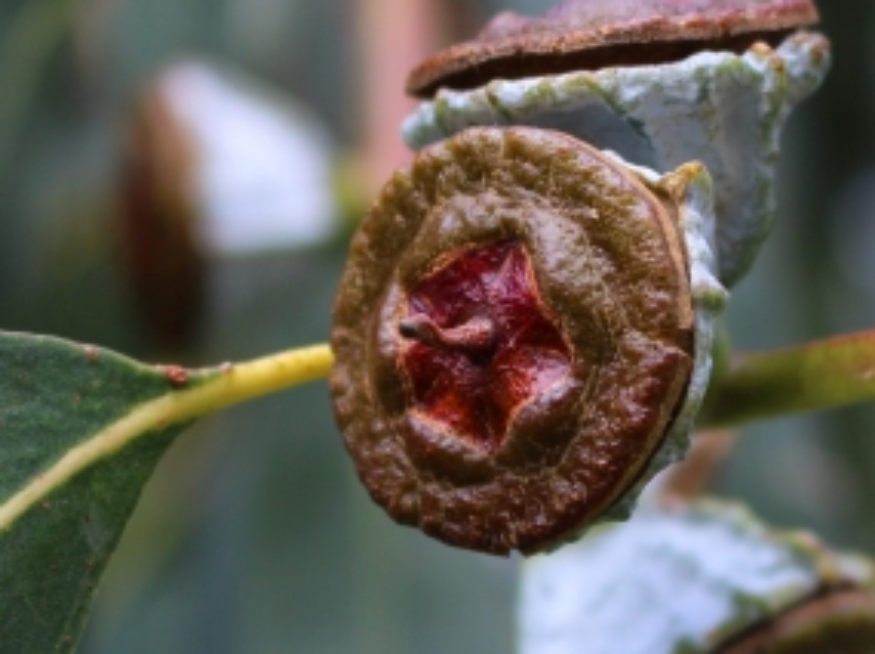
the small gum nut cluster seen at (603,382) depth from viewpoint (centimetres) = 12.1
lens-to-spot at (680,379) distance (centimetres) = 12.0
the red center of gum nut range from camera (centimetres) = 12.5
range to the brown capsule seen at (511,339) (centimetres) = 12.6
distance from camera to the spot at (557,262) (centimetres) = 12.3
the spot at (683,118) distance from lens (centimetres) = 12.6
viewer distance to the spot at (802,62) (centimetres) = 12.9
